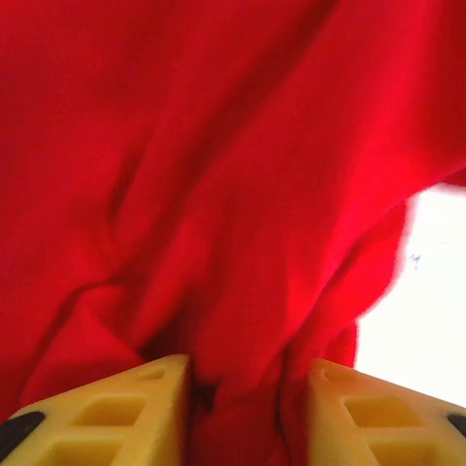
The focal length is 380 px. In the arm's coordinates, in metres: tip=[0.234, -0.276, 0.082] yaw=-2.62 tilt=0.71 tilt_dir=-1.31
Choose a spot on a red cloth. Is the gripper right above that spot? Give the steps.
Red cloth: at (174, 177)
Where the gripper would land: (245, 375)
Offset right in the image ≈ -0.020 m
Offset up in the image ≈ 0.048 m
Image right, in the arm's axes = (cos(yaw), sin(yaw)) = (cos(-2.62), sin(-2.62)) = (-0.867, -0.498)
Image up, in the arm's axes = (-sin(yaw), cos(yaw)) = (0.498, -0.867)
Move = offset right × image right + offset up × image up = -0.020 × (-0.867, -0.498) + 0.048 × (0.498, -0.867) = (0.041, -0.032) m
Target = tip + move = (0.234, -0.276) + (0.041, -0.032) = (0.275, -0.308) m
Length of the move = √(0.041² + (-0.032)²) = 0.052 m
Lined up (within 0.02 m)? 0.052 ≥ 0.02, so no
